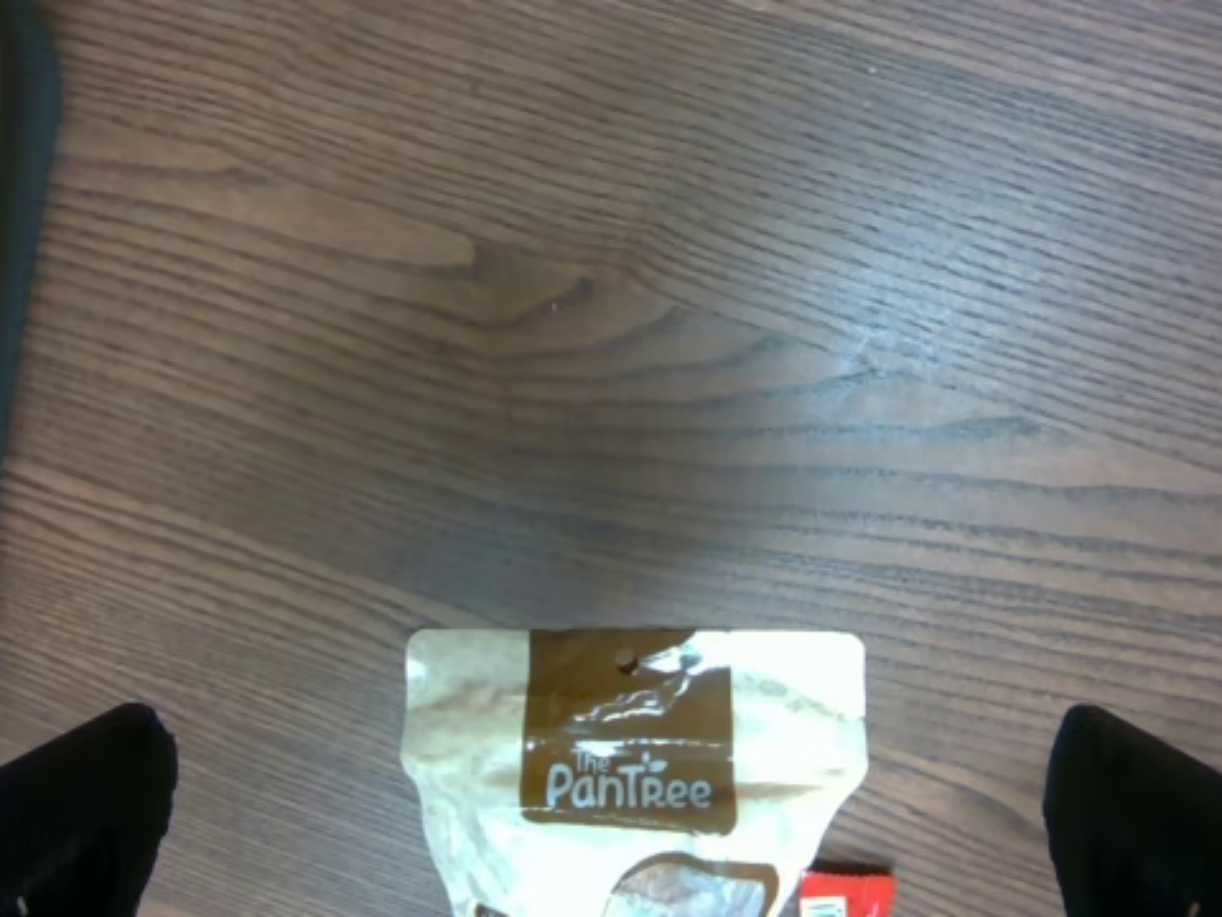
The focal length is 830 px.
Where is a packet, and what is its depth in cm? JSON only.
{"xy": [635, 760], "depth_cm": 27.1}
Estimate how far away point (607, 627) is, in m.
0.287
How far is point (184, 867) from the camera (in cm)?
32.3
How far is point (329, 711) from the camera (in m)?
0.303
